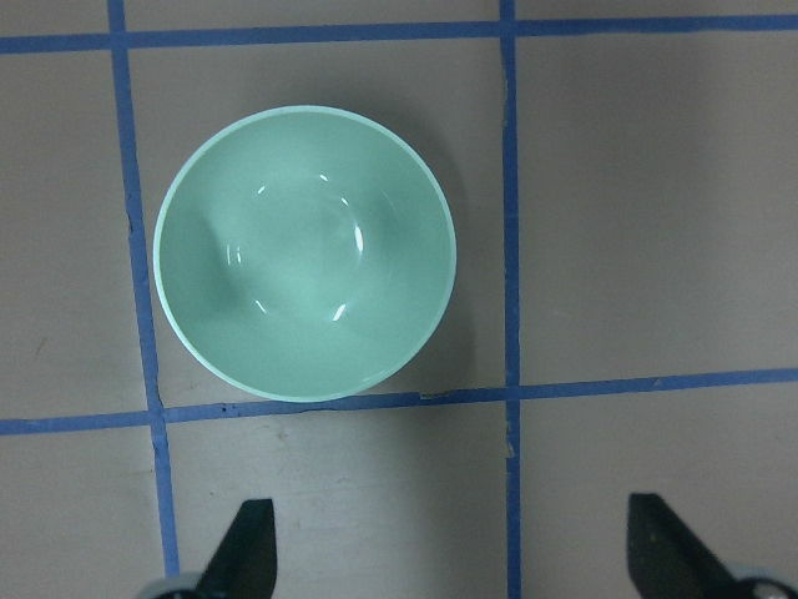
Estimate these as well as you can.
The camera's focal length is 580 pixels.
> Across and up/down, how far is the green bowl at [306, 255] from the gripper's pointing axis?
left 7.4 cm, up 6.3 cm
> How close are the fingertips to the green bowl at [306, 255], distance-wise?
23.1 cm
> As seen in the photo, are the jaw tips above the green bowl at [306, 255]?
no
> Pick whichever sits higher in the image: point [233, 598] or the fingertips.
the fingertips
